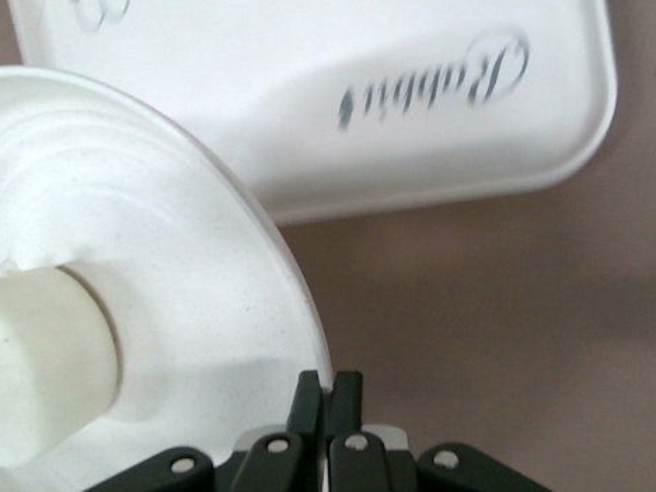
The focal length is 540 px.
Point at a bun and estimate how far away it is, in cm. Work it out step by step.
Pixel: (31, 360)
Opposite edges: (5, 275), (61, 442)
Size in the image = sqrt((61 - 5)^2 + (442 - 275)^2) = 176 px
Physical size ≈ 5.7 cm
Distance from the camera = focal length * physical size / size in the image = 540 * 5.7 / 176 = 17.5 cm
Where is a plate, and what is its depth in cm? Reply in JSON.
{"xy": [167, 244], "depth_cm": 17.1}
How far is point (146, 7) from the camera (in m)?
0.281
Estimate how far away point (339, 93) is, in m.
0.243
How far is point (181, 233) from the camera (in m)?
0.168
